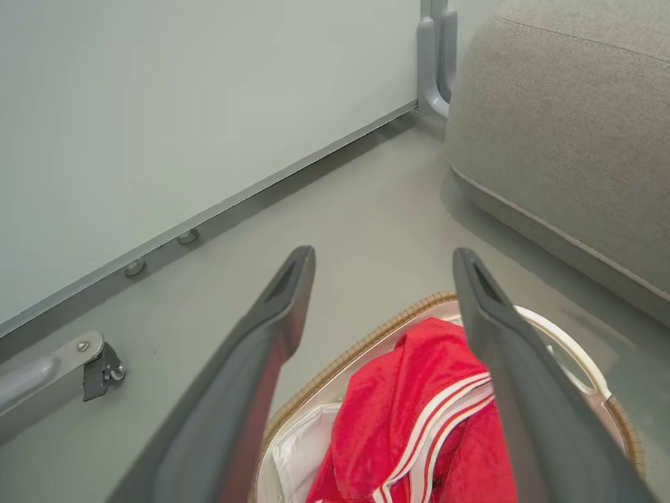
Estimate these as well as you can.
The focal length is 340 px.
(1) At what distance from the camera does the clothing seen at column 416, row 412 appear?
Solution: Somewhere near 11.4 in.
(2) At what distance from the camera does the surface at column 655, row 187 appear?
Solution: Somewhere near 11.1 in.
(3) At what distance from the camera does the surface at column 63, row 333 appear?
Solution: Somewhere near 23.3 in.
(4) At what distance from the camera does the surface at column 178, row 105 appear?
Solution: Somewhere near 18.9 in.
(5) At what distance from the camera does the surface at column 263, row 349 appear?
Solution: Somewhere near 2.9 in.
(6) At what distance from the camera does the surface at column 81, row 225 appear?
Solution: Somewhere near 19.8 in.
